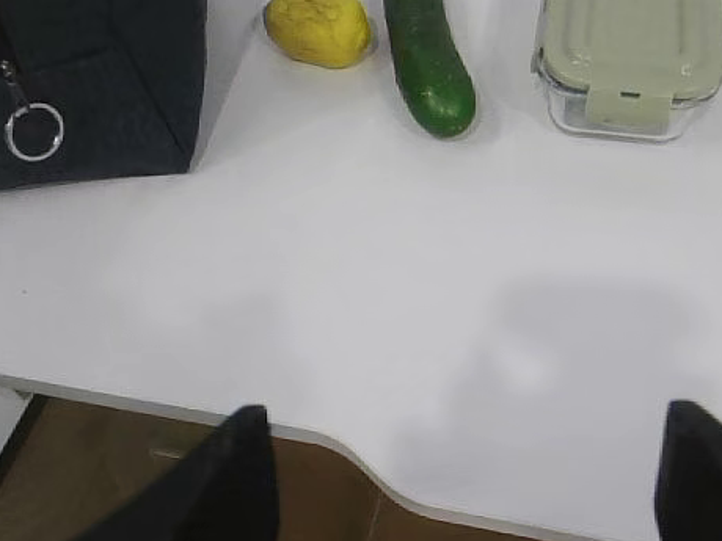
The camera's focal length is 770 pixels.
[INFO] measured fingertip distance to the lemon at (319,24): 41.4 cm
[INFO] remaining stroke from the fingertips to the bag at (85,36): 28.8 cm
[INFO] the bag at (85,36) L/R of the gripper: Left
